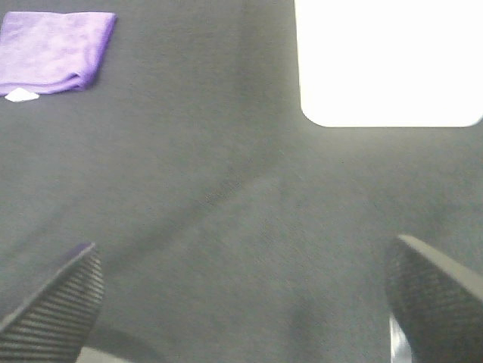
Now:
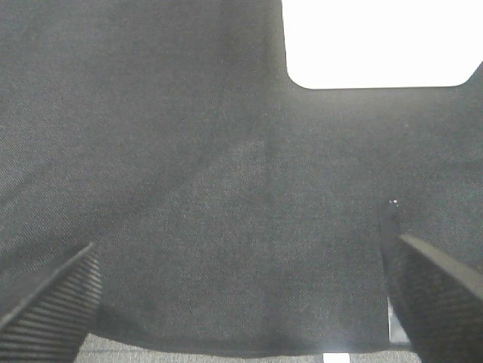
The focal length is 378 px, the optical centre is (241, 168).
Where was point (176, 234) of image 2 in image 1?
[195, 270]
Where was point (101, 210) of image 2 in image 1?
[126, 244]
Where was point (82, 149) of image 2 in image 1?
[109, 183]
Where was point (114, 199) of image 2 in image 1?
[139, 233]
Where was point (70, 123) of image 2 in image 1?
[98, 156]
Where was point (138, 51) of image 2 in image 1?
[160, 85]
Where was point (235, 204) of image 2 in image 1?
[251, 242]
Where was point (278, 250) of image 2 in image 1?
[291, 288]
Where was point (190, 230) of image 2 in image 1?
[209, 266]
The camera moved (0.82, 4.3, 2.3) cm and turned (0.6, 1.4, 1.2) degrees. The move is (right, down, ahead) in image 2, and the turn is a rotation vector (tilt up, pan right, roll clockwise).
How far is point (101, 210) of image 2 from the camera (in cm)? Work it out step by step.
Match in image 1: (126, 244)
Lens distortion: small
Corrected for the turn = (126, 244) rotated by (-0.6, -1.4, -1.2) degrees = (117, 251)
Parallax in y = 251 - 210 = 41 px
Pixels from centre = 251 - 168 = 83 px
Depth = (focal length · move down - pixels from centre · move ahead) / parallax = (378 · 4.3 - 83 · 2.3) / 41 = (1625.4 - 190.9) / 41 = 1434.5 / 41 = 35.0 cm
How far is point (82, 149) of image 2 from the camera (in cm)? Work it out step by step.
Match in image 1: (109, 183)
Lens distortion: small
Corrected for the turn = (109, 183) rotated by (-0.6, -1.4, -1.2) degrees = (99, 190)
Parallax in y = 190 - 149 = 41 px
Pixels from centre = 190 - 168 = 22 px
Depth = (focal length · move down - pixels from centre · move ahead) / parallax = (378 · 4.3 - 22 · 2.3) / 41 = (1625.4 - 50.6) / 41 = 1574.8 / 41 = 38.4 cm
